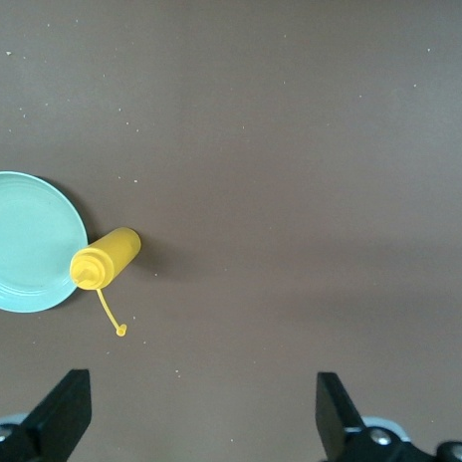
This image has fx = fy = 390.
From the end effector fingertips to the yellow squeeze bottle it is 10.9 in.
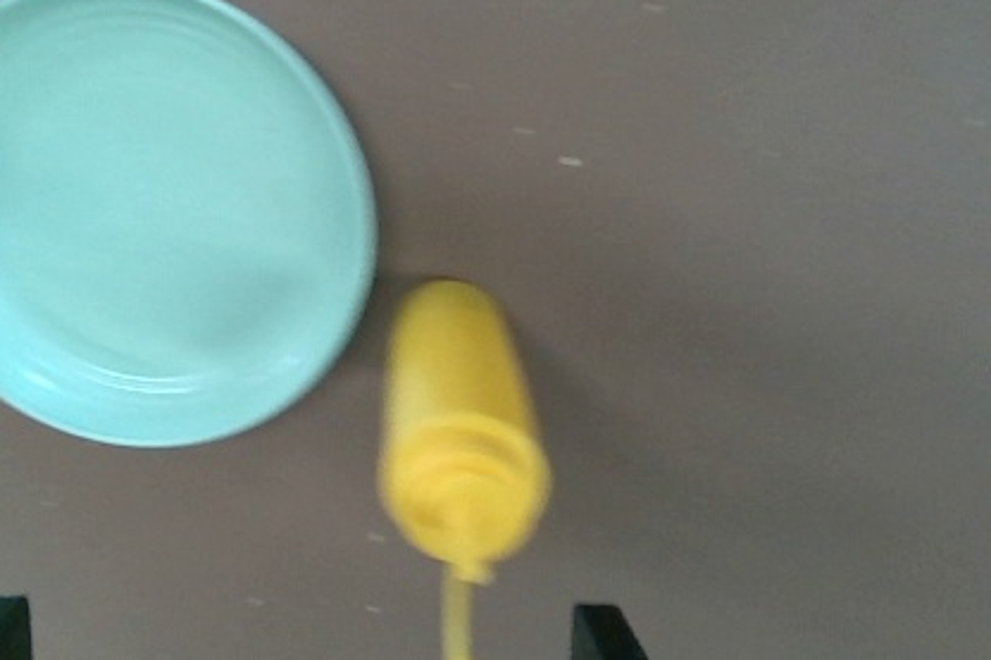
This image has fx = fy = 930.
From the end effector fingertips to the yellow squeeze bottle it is 4.3 in.
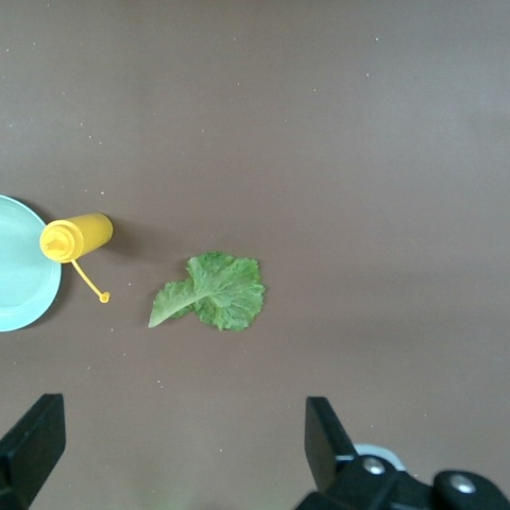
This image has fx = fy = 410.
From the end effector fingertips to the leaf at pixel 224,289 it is 16.6 in.
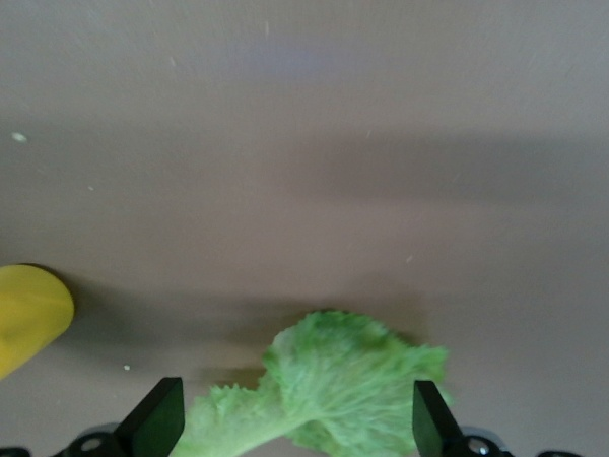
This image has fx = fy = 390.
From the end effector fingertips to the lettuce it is 2.4 in.
